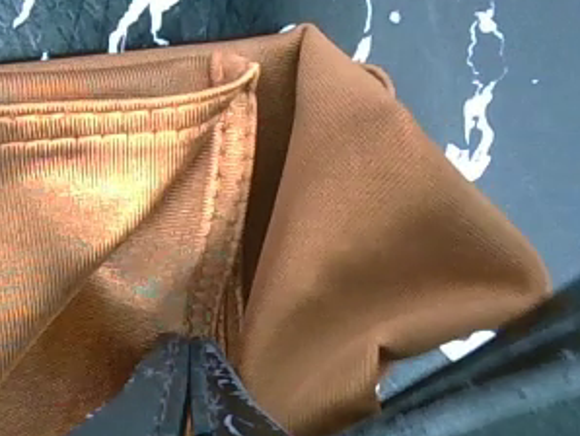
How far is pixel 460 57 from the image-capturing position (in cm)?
18.2

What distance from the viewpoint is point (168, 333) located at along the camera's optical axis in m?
0.132

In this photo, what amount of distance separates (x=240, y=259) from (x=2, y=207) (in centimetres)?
4.4

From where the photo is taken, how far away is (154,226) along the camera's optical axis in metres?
0.128

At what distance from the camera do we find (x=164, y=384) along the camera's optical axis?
112 mm

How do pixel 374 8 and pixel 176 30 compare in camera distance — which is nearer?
pixel 176 30

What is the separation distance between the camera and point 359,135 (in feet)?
0.448

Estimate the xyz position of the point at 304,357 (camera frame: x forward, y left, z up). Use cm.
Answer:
(12.7, -0.2, -2.3)

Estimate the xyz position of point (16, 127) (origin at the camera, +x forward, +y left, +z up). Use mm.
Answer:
(114, 42, 14)

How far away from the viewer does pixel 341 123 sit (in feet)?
0.453

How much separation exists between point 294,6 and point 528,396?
90 mm

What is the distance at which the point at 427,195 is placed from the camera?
0.131 m

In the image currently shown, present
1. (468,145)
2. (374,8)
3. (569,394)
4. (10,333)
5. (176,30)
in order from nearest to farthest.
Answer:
(569,394) → (10,333) → (176,30) → (374,8) → (468,145)

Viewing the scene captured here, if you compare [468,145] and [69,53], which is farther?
[468,145]

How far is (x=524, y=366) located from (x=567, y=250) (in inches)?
5.24

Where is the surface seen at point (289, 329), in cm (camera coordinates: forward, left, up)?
(13.0, 0.0, -1.9)

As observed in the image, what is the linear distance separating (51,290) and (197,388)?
0.029 m

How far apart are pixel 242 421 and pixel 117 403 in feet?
0.059

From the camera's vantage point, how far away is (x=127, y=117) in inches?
4.78

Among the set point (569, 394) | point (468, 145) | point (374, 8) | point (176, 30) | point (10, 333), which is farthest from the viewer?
point (468, 145)

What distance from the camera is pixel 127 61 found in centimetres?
12.9

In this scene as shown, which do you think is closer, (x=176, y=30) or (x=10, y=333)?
(x=10, y=333)

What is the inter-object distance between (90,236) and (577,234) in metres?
0.154
